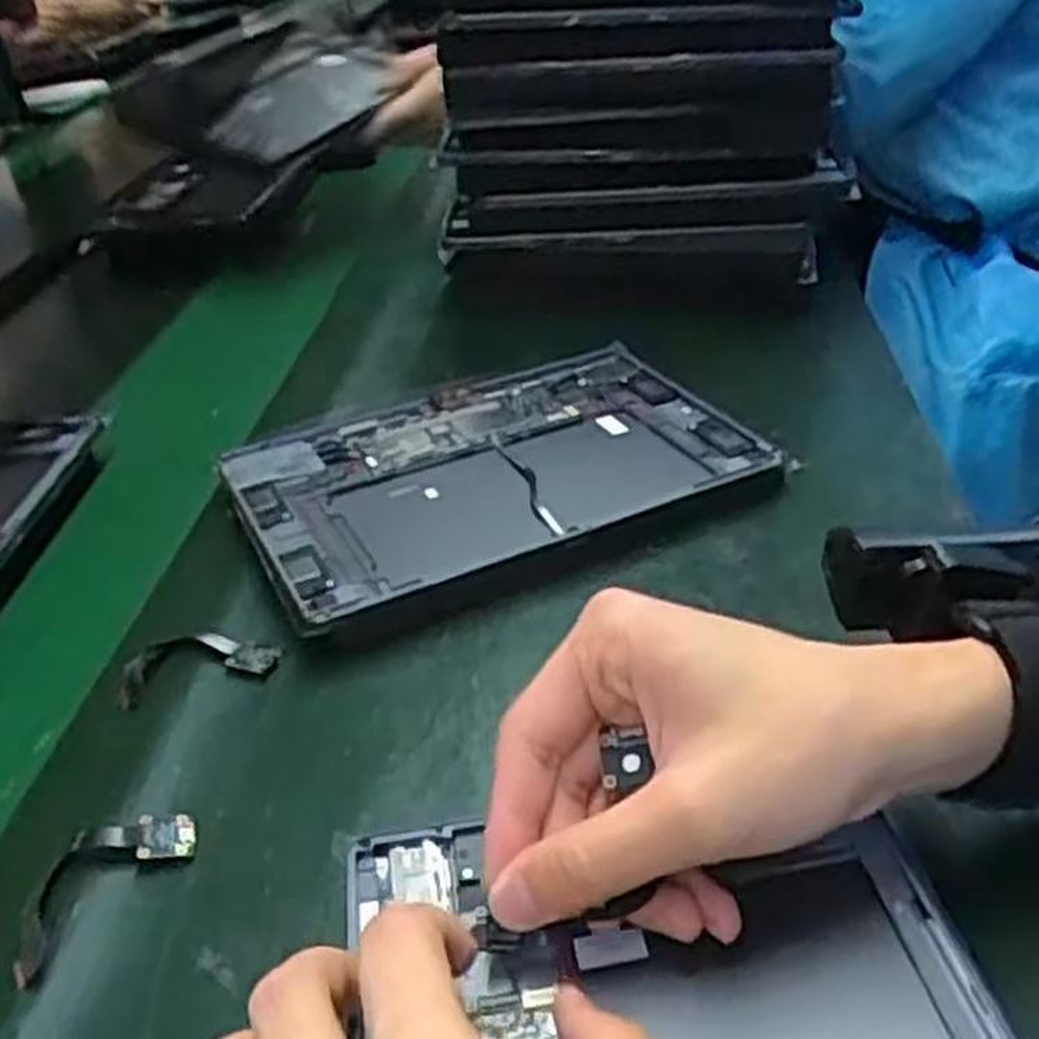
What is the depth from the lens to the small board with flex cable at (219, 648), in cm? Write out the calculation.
Edges: (120, 686), (282, 651)
Physical span across the line of sight ≈ 7.2 cm
Span in the image = √((282 - 120)² + (686 - 651)²) = 166 px
Focal length ≈ 1050 px
Distance from the camera = focal length × physical span / span in the image = 1050 × 7.2 / 166 = 45.5 cm
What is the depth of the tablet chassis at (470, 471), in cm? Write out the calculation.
Edges: (291, 624), (782, 449)
Physical span across the line of sight ≈ 27.9 cm
Span in the image = √((782 - 291)² + (624 - 449)²) = 521 px
Distance from the camera = focal length × physical span / span in the image = 1050 × 27.9 / 521 = 56.2 cm
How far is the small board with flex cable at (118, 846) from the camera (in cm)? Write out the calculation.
Edges: (12, 971), (196, 822)
Physical span across the line of sight ≈ 8.2 cm
Span in the image = √((196 - 12)² + (971 - 822)²) = 237 px
Distance from the camera = focal length × physical span / span in the image = 1050 × 8.2 / 237 = 36.3 cm
